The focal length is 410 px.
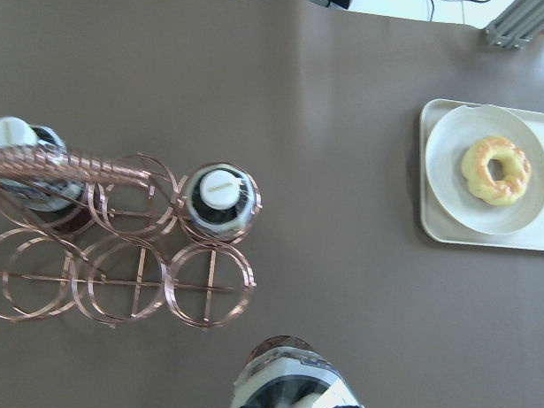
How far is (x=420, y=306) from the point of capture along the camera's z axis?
0.56 m

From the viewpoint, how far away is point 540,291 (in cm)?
59.7

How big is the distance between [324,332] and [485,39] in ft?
1.79

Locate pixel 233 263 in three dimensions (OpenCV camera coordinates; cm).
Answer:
(-5.1, 7.8, 53.7)

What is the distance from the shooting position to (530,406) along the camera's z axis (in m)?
0.56

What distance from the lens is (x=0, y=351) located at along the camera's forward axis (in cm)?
47.0

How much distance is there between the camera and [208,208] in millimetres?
368

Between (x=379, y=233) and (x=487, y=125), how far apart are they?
0.25m

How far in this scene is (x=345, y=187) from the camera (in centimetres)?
58.7

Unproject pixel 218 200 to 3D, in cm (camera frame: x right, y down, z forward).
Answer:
(-4.6, -0.3, 34.8)

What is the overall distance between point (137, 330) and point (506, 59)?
0.70 metres

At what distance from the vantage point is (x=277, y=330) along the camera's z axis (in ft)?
1.73

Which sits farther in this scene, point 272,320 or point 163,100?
point 163,100

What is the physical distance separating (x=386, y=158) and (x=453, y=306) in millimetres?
228

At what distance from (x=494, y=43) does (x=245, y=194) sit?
55.6 cm

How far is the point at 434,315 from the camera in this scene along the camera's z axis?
563 mm

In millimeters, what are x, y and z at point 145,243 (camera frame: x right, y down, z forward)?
(-160, 51, 521)

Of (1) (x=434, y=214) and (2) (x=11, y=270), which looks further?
(1) (x=434, y=214)

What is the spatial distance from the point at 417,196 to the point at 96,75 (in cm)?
48.2

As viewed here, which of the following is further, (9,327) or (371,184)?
(371,184)

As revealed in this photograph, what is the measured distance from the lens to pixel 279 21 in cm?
63.3
